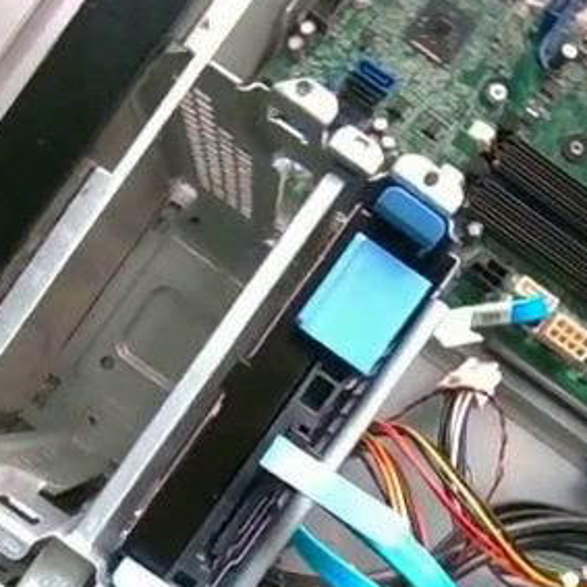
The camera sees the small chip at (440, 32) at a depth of 13 inches.
